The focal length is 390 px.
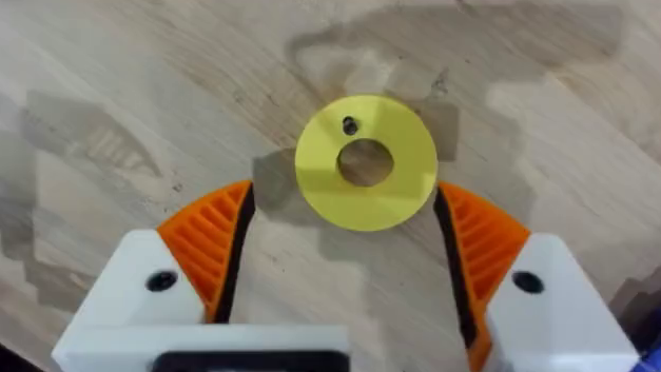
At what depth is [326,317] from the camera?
30.4 cm

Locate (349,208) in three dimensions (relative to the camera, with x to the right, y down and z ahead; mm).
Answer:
(13, 15, 256)

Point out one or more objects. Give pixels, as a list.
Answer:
- yellow ring (366, 162)

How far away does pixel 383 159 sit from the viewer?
0.256 m

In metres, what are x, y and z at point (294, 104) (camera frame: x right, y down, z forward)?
(-0.024, -0.054, 0.254)

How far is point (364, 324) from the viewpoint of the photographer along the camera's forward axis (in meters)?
0.301

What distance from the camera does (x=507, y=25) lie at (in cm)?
22.6

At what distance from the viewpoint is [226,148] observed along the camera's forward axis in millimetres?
269

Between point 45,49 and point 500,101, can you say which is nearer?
point 500,101

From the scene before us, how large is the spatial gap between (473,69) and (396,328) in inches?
7.74

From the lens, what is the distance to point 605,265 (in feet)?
0.868

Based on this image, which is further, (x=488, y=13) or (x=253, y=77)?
(x=253, y=77)

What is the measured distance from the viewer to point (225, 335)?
0.371 ft

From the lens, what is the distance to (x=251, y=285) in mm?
302

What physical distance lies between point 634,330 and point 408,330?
6.06 inches

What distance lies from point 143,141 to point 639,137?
1.072 feet

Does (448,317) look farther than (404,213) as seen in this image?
Yes

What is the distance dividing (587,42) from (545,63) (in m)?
0.025
